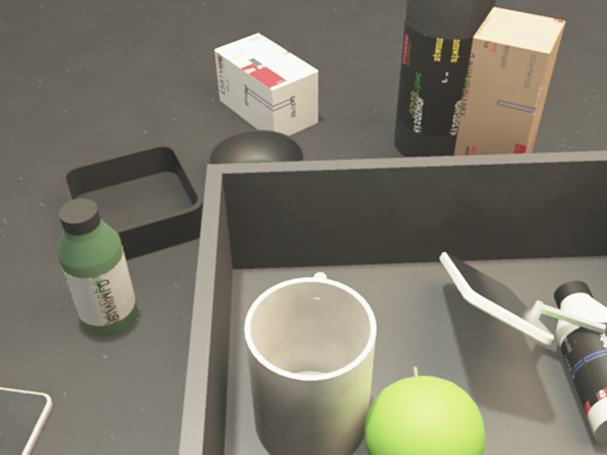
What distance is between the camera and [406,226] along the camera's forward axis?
647mm

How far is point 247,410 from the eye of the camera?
0.561 metres

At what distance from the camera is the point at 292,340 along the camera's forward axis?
552mm

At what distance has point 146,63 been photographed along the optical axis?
97.6 centimetres

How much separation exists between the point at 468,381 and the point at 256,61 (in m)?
0.451

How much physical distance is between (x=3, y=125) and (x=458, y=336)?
608mm

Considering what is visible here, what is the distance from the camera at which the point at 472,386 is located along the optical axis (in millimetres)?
575

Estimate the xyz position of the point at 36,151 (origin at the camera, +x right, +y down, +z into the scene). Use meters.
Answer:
(-0.314, -0.090, 0.827)

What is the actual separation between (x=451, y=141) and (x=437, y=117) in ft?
0.121

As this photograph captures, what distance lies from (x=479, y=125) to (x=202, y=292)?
32.0 centimetres

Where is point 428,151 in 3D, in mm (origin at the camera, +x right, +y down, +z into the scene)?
(139, -85, 787)

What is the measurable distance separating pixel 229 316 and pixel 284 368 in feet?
0.270

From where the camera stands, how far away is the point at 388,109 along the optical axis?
88.4cm

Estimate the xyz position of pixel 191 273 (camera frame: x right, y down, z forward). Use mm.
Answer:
(-108, 45, 677)

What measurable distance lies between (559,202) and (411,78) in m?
0.208

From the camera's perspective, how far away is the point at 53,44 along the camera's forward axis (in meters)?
1.020

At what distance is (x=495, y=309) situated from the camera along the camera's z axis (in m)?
0.495

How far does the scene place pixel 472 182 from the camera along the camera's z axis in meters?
0.616
